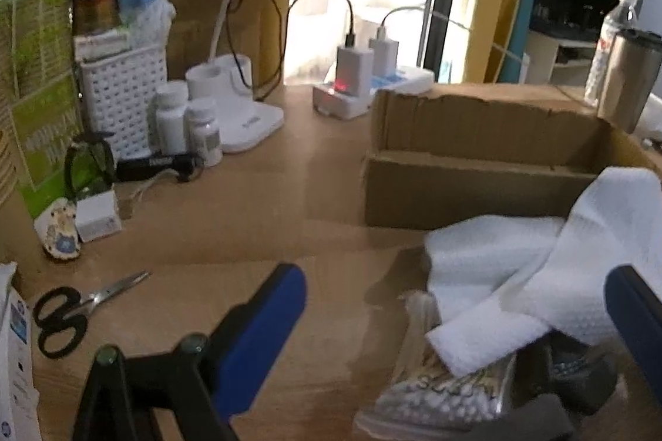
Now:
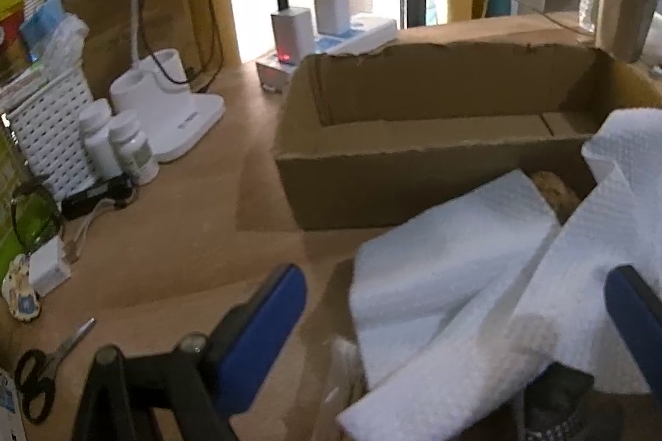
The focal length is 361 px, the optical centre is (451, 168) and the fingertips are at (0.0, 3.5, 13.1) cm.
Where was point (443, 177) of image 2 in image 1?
[487, 196]
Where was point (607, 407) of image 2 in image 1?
[606, 357]
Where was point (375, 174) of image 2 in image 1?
[443, 184]
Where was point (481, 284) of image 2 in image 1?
[520, 265]
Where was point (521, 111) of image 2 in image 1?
[537, 162]
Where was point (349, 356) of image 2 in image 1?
[427, 302]
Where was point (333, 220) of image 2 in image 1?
[395, 218]
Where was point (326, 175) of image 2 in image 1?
[407, 181]
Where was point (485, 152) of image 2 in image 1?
[523, 179]
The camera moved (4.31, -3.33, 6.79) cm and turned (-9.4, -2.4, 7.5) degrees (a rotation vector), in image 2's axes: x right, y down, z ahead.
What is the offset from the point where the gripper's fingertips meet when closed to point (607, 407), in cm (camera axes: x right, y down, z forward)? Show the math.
Match in image 1: (606, 357)
Lens distortion: too large to triangulate
Estimated depth: about 11.4 cm
Right of the camera: about 6.4 cm
Down from the camera: about 9.8 cm
Offset = (right, down, depth) - fingertips = (6.4, 9.8, 11.4) - (0.0, 3.5, 13.1) = (6.4, 6.3, -1.7) cm
Between the fingers? no
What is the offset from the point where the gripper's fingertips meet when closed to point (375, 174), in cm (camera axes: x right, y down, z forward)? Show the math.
Match in image 1: (443, 184)
Lens distortion: small
Without the rotation = (443, 184) rotated by (9.4, 2.4, -7.5) degrees = (456, 125)
Parallax in x = 456 - 375 = 81 px
Pixels from centre = 456 - 451 = 5 px
Depth = (focal length * move right - pixels from centre * move ahead) / parallax = (361 * 4.31 - 5 * 6.79) / 81 = (1555.91 - 33.95) / 81 = 1521.96 / 81 = 18.8 cm
Right of the camera = (x - centre x) * depth / focal length = (375 - 451) * 18.8 / 361 = -4.0 cm
Down from the camera = (y - centre y) * depth / focal length = (174 - 168) * 18.8 / 361 = 0.3 cm
Offset = (right, down, depth) - fingertips = (-4.0, 0.3, 18.8) - (0.0, 3.5, 13.1) = (-4.0, -3.2, 5.7) cm
Between the fingers? no
